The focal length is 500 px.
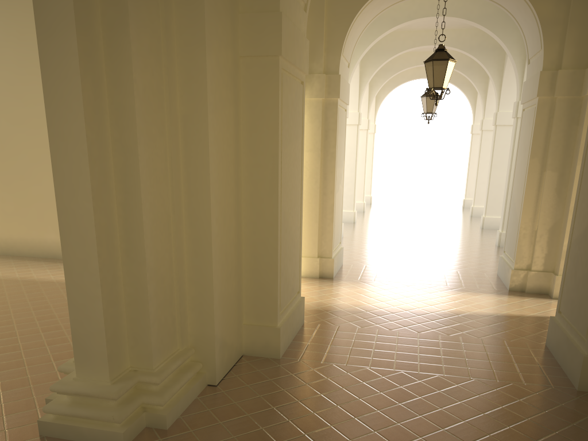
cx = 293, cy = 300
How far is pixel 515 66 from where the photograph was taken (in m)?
13.5

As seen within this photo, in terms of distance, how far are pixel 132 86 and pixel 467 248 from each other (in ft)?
39.1

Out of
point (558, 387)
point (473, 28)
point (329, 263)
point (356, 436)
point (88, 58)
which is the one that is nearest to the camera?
point (88, 58)

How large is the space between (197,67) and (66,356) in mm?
3918

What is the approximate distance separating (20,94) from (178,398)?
9654 mm

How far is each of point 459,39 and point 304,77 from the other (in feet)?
42.1

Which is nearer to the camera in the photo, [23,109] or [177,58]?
[177,58]

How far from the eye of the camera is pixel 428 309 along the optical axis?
8.67 metres

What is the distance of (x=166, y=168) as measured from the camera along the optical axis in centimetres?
486

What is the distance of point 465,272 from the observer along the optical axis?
1143cm

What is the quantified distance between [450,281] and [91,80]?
8347 millimetres

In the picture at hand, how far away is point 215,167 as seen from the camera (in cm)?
516

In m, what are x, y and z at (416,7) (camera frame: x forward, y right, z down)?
(13.58, 3.31, -7.91)

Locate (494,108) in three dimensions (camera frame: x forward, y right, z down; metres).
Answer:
(20.55, 8.18, -7.84)

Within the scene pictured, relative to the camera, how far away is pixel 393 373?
20.0ft

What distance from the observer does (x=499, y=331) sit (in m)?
7.64

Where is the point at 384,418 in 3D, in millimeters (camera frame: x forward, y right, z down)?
(5056, 909, 1188)

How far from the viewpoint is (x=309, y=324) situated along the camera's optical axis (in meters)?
7.79

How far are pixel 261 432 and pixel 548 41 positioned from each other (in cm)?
841

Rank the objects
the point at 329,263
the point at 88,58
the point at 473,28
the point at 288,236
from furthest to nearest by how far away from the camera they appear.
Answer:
the point at 473,28
the point at 329,263
the point at 288,236
the point at 88,58

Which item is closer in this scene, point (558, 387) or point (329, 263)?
point (558, 387)

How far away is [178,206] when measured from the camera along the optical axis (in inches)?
200

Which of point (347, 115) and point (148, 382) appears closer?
point (148, 382)
